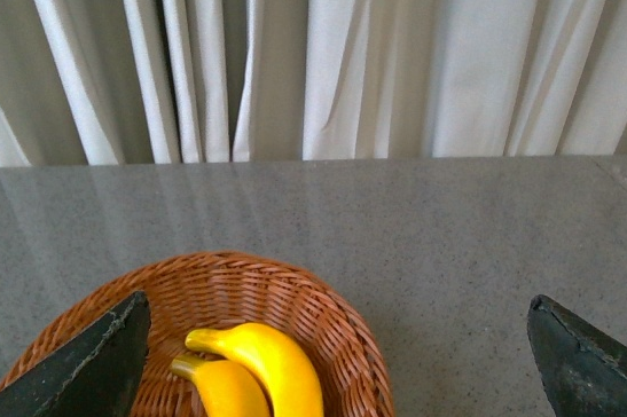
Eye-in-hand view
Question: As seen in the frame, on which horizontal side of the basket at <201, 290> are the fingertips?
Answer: Right

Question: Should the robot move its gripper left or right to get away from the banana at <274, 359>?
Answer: Right

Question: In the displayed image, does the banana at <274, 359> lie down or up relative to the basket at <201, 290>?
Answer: Down

